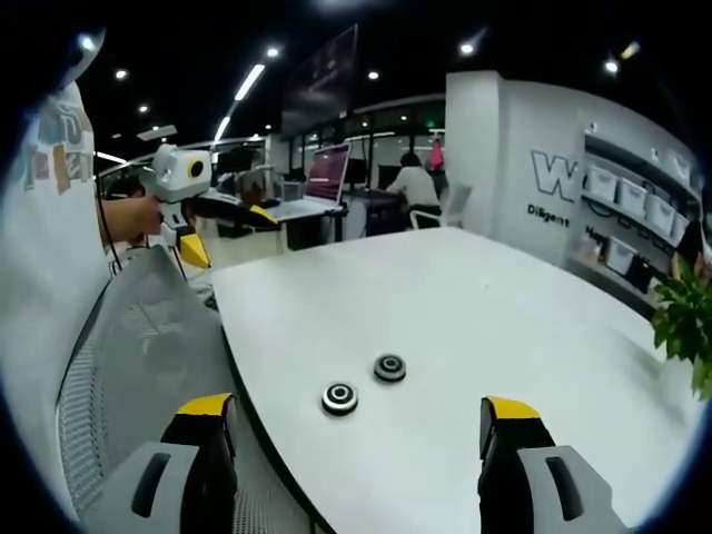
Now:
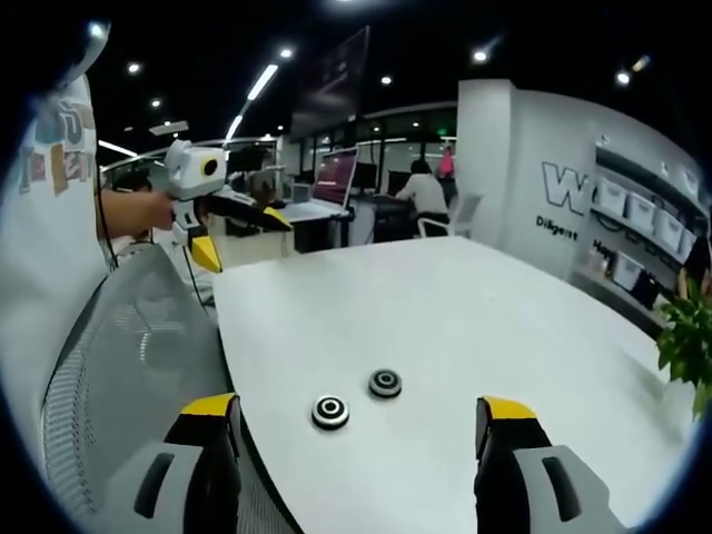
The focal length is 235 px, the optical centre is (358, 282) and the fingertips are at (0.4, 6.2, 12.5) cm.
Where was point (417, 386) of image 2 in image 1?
[421, 370]
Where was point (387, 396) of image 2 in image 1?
[393, 380]
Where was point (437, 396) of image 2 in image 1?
[440, 379]
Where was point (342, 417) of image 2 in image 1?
[351, 403]
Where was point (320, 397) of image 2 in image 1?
[330, 384]
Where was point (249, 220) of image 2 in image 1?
[237, 220]
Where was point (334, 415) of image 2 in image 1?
[343, 401]
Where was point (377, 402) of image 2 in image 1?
[383, 386]
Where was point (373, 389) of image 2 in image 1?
[378, 374]
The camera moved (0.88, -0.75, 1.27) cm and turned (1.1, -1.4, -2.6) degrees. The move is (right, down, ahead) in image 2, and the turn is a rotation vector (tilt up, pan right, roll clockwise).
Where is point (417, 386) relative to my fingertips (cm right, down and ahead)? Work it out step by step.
In image 1: (421, 370)
Lens distortion: small
Corrected for the turn = (421, 370) rotated by (-1.1, 1.4, 2.6) degrees = (423, 379)
Parallax in y = 379 - 386 = -7 px, too small to triangulate
Depth ~ 29.2 cm
Right of the camera ~ 8.0 cm
Down from the camera ~ 14.2 cm
From the fingertips = (right, down, depth) - fingertips = (8.0, 14.2, 29.2) - (0.4, 6.2, 12.5) = (7.6, 8.0, 16.7) cm
Between the fingers? no
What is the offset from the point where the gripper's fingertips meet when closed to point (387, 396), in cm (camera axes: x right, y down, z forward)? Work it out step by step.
In image 1: (393, 380)
Lens distortion: small
Corrected for the turn = (393, 380) rotated by (-1.1, 1.4, 2.6) degrees = (395, 387)
Parallax in y = 387 - 396 = -9 px, too small to triangulate
Depth ~ 26.6 cm
Right of the camera ~ 3.6 cm
Down from the camera ~ 14.1 cm
From the fingertips = (right, down, depth) - fingertips = (3.6, 14.1, 26.6) - (0.4, 6.2, 12.5) = (3.2, 7.9, 14.1) cm
Between the fingers? no
